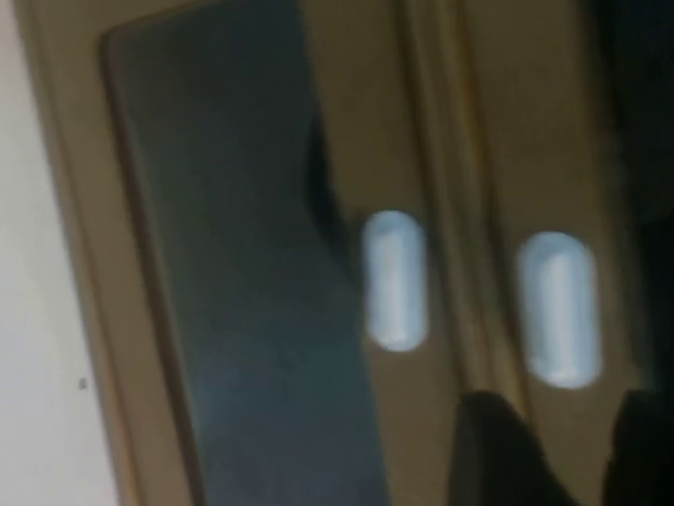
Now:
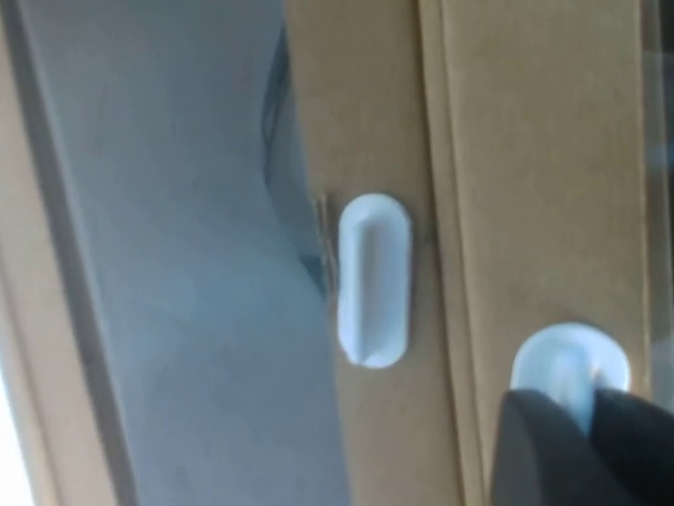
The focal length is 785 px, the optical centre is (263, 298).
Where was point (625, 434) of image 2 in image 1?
on the gripper
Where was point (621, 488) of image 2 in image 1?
on the gripper
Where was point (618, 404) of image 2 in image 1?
on the gripper
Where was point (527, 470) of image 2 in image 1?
on the gripper
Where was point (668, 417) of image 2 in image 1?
on the gripper
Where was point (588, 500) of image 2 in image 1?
on the gripper
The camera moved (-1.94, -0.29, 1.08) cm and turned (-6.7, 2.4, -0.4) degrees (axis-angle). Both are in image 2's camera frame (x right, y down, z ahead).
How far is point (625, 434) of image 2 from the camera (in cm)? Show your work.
Same point in image 1: it moves with the camera, so can't triangulate
Depth by eye ≈ 10.2 cm
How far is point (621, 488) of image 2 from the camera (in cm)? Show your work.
Same point in image 1: it moves with the camera, so can't triangulate
Depth by eye ≈ 8.3 cm
